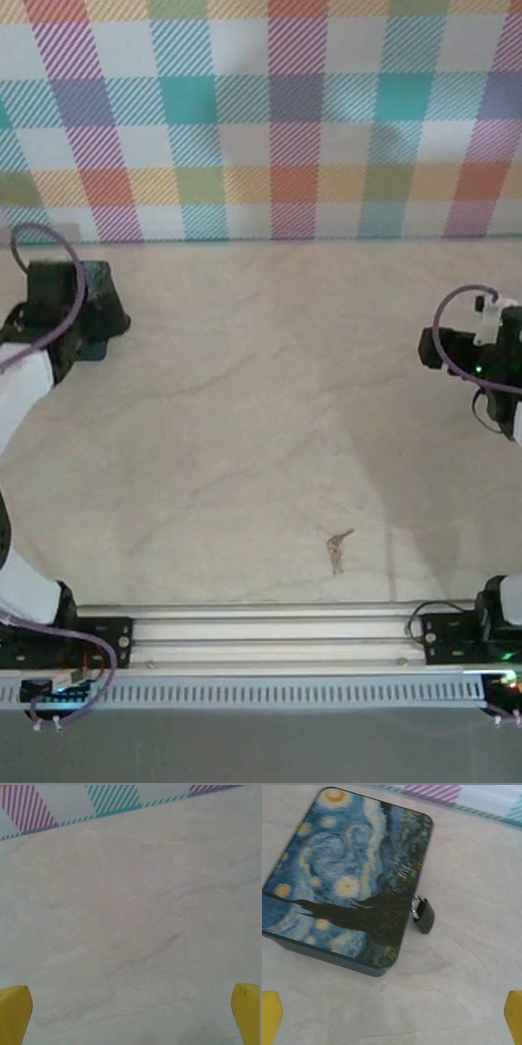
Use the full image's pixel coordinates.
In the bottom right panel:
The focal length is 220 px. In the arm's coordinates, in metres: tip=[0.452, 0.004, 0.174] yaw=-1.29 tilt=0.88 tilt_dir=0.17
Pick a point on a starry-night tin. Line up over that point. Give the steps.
Starry-night tin: at (344, 872)
Where the gripper would land: (373, 1012)
Error right in the image ≈ -0.034 m
Error up in the image ≈ 0.116 m
Image right, in the arm's axes = (cos(yaw), sin(yaw)) = (cos(-1.29), sin(-1.29)) = (0.277, -0.961)
Image up, in the arm's axes = (-sin(yaw), cos(yaw)) = (0.961, 0.277)
Move = error right × image right + error up × image up = -0.034 × (0.277, -0.961) + 0.116 × (0.961, 0.277) = (0.102, 0.065) m
New position = tip + move = (0.452, 0.004) + (0.102, 0.065) = (0.554, 0.069) m
Length of the move = √(0.102² + 0.065²) = 0.121 m
Lined up already (within 0.02 m)? 0.121 ≥ 0.02, so no
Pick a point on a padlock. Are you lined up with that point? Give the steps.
Padlock: at (423, 915)
Where the gripper would land: (373, 1012)
Error right in the image ≈ 0.050 m
Error up in the image ≈ 0.097 m
Image right, in the arm's axes = (cos(yaw), sin(yaw)) = (cos(-1.29), sin(-1.29)) = (0.277, -0.961)
Image up, in the arm's axes = (-sin(yaw), cos(yaw)) = (0.961, 0.277)
Move = error right × image right + error up × image up = 0.050 × (0.277, -0.961) + 0.097 × (0.961, 0.277) = (0.107, -0.021) m
New position = tip + move = (0.452, 0.004) + (0.107, -0.021) = (0.559, -0.017) m
Length of the move = √(0.107² + (-0.021)²) = 0.109 m
Lined up (within 0.02 m)? 0.109 ≥ 0.02, so no
